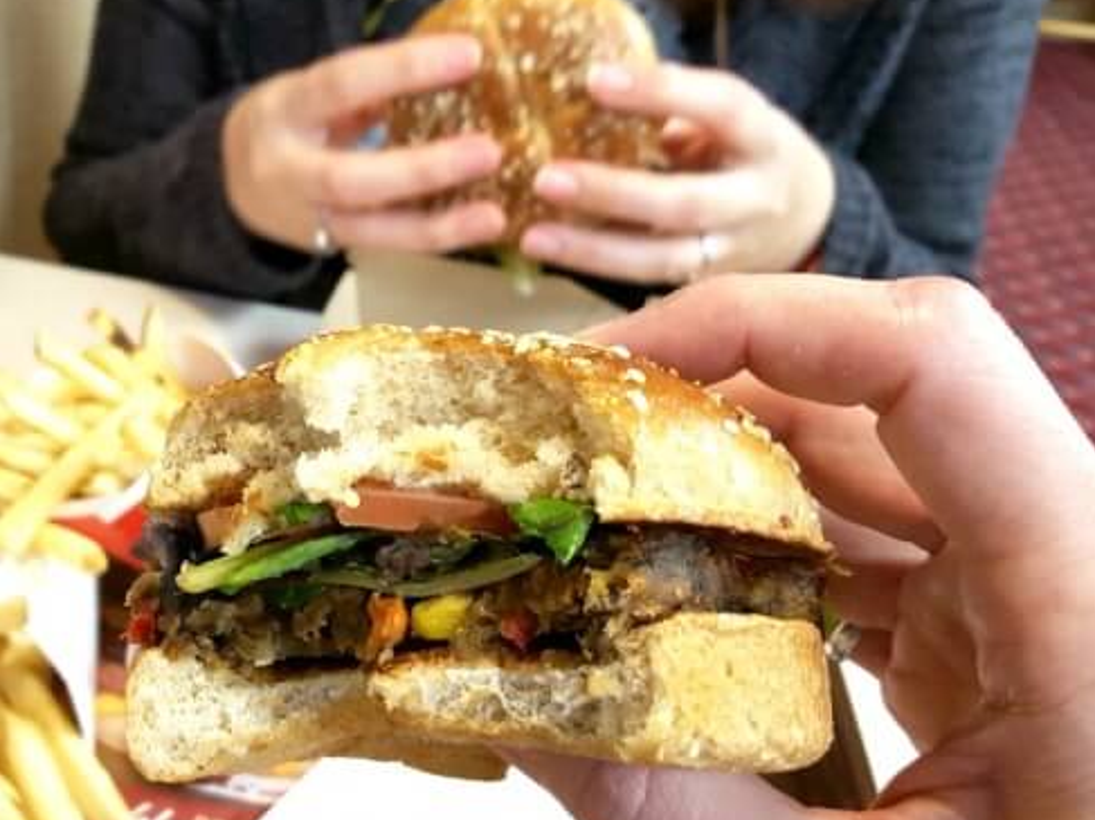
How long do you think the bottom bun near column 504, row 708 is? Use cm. Tip to tip, the bottom bun near column 504, row 708 measures about 10.1 cm.
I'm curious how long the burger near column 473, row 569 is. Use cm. At its longest, the burger near column 473, row 569 measures roughly 10.1 cm.
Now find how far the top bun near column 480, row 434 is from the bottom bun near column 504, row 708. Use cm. Measured in 3D, the distance from the bottom bun near column 504, row 708 to the top bun near column 480, row 434 is 4.1 cm.
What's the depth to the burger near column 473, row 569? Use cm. In camera coordinates, the burger near column 473, row 569 has a depth of 33.5 cm.
